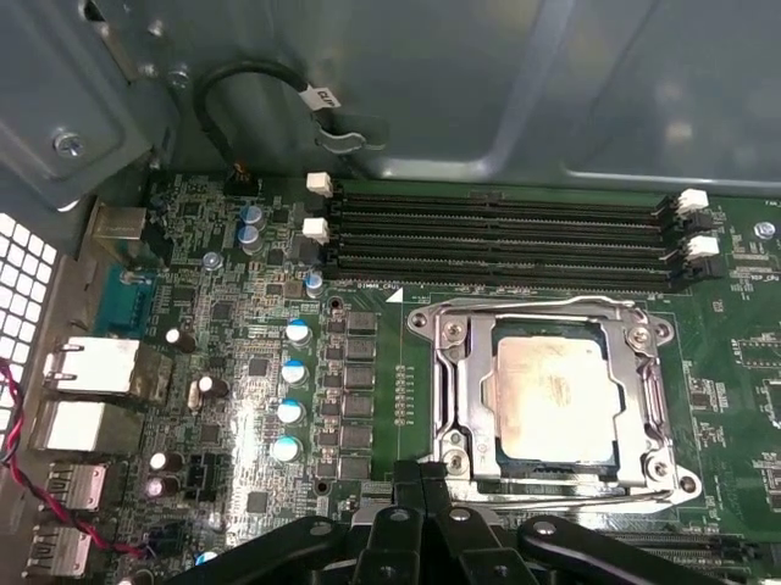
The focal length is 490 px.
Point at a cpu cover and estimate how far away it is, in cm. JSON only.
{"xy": [547, 401], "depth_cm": 16.8}
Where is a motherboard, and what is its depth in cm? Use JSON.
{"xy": [244, 366], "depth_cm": 17.7}
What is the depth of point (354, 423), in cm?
17.0
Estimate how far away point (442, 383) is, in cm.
17.3
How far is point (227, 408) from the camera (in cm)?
17.1
